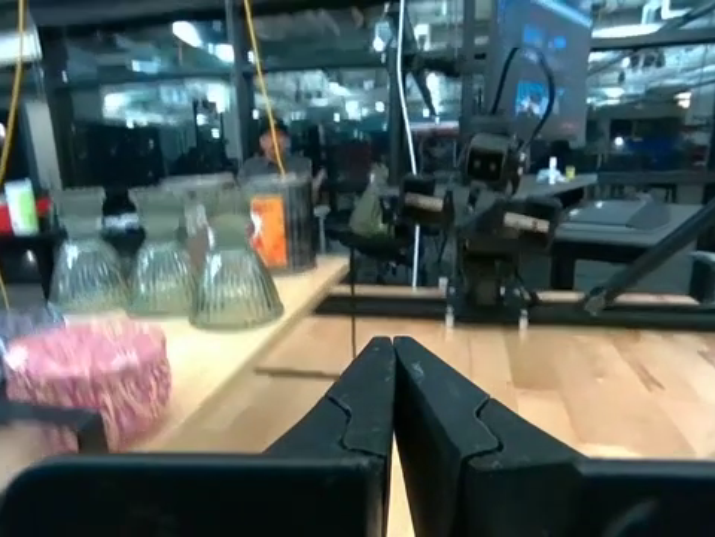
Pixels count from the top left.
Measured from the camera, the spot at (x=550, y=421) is 475 millimeters away.
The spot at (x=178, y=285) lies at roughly 358 millimeters from the camera.
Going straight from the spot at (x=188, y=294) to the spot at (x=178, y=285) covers 10 millimeters.
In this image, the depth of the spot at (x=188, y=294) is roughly 361 millimeters.
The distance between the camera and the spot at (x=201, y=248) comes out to 359 millimeters.
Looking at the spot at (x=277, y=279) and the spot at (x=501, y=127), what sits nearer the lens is the spot at (x=277, y=279).
